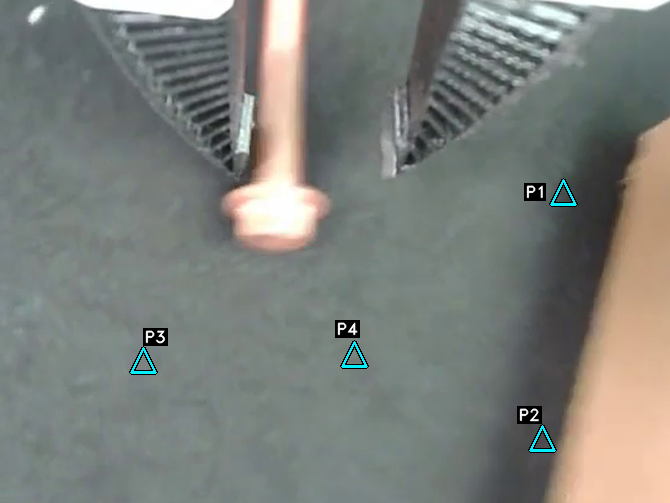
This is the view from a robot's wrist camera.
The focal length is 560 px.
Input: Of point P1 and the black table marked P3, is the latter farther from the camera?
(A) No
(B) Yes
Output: A
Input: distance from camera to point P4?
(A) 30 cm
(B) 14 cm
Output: B
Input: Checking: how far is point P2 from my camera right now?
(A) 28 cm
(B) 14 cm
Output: B
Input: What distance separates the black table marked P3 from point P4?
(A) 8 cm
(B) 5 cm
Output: B
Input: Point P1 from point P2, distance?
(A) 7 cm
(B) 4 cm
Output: A
